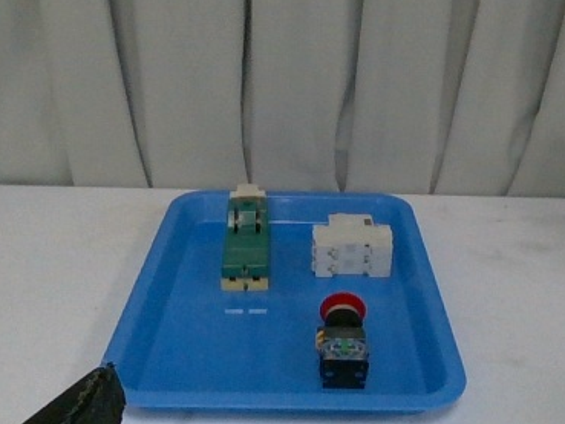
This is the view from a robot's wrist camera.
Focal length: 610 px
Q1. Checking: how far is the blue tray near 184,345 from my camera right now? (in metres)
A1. about 0.502 m

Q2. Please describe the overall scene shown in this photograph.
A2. A shallow blue tray rests on a white surface in front of a pale, pleated curtain. Three small components lie in the tray: a green one with cream-coloured ends, a white block-shaped one, and a black one with a red round top. Part of a dark object is visible at the lower left edge.

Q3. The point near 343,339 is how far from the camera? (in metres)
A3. about 0.455 m

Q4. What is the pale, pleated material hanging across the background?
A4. A curtain

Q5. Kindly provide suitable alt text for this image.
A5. Three small components are arranged in a shallow tray on a white surface before a pale curtain.

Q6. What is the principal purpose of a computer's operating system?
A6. An operating system manages a computer's hardware and provides services that allow programs to run.

